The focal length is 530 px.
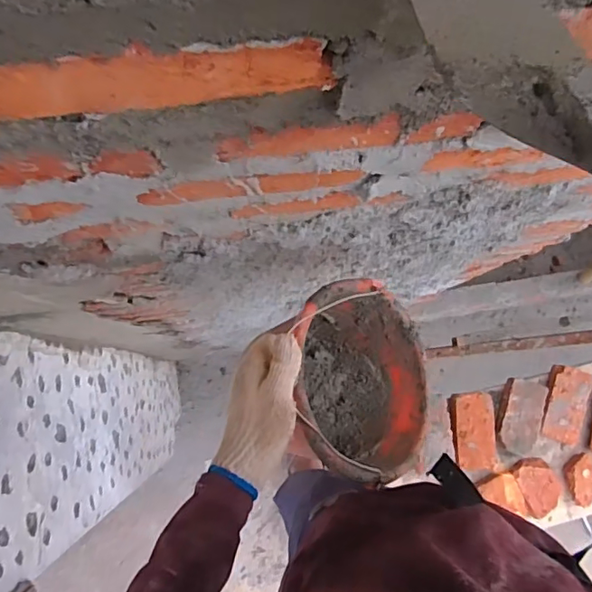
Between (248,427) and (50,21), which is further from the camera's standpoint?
(248,427)

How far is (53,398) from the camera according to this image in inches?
41.79

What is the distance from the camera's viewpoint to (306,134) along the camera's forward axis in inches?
13.92

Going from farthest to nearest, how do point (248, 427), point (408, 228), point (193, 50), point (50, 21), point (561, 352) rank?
point (561, 352) → point (408, 228) → point (248, 427) → point (193, 50) → point (50, 21)

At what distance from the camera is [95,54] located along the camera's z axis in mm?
252

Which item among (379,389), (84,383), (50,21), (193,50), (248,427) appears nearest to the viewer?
(50,21)

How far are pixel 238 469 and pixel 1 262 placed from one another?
0.940 feet

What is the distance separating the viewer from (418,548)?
322mm

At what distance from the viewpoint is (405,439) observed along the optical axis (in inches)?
25.71

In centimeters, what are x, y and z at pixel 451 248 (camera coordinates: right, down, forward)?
(23.3, -6.8, 76.6)

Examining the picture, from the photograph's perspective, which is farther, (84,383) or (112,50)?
(84,383)

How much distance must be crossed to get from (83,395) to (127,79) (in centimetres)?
109.8

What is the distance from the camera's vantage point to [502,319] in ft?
8.552

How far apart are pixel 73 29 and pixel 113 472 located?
1.294 meters

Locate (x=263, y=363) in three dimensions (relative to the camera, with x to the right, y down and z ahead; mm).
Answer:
(-28, 65, 491)

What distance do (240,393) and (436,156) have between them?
0.260m

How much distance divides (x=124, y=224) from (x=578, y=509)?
4.498ft

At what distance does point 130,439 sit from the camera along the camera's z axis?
1.552m

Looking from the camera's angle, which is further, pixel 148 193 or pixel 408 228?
pixel 408 228

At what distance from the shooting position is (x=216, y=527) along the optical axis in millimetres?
438

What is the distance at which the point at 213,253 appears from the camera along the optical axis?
589mm

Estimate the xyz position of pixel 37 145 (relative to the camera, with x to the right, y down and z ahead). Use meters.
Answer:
(-0.145, -0.084, 0.323)

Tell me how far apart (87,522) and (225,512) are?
816mm
